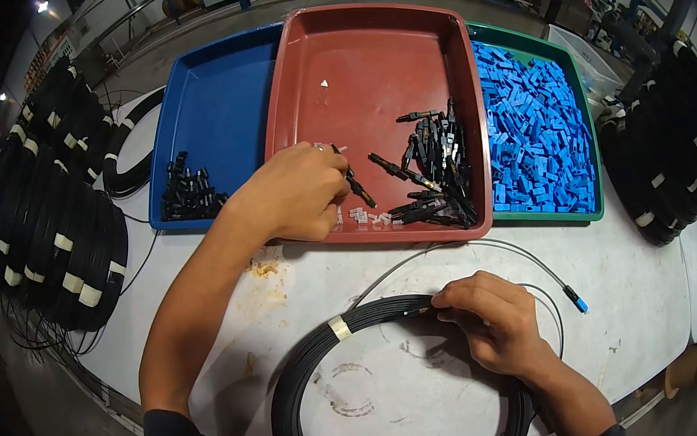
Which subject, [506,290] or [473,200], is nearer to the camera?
[506,290]

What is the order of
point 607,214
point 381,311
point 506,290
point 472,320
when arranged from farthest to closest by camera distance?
point 607,214, point 381,311, point 472,320, point 506,290

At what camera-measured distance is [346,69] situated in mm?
347

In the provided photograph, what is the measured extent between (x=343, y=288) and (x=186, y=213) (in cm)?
25.9

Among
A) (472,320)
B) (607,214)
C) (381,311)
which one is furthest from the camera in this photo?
(607,214)

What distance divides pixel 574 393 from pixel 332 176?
342mm

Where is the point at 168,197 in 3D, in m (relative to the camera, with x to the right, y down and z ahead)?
(-0.293, -0.038, 0.355)

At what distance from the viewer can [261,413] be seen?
0.239 metres

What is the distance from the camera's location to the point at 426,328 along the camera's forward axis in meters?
0.271

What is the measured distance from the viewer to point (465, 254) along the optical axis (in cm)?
30.6

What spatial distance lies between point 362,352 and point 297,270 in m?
0.125

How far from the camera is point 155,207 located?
0.340 meters

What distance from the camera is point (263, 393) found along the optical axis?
25.4 cm

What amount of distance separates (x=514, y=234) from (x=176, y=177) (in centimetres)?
51.6

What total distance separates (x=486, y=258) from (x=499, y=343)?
0.469 feet

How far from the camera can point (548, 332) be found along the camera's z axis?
24.2cm

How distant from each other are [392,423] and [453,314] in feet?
0.486

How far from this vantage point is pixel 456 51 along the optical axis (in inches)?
12.91

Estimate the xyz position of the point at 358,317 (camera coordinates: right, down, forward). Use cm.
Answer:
(0.9, 9.7, 24.7)

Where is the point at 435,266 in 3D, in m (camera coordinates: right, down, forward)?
(0.105, 0.058, 0.304)

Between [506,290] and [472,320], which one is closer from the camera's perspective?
[506,290]

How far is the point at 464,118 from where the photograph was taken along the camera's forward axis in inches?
12.49

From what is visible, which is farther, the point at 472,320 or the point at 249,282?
the point at 249,282
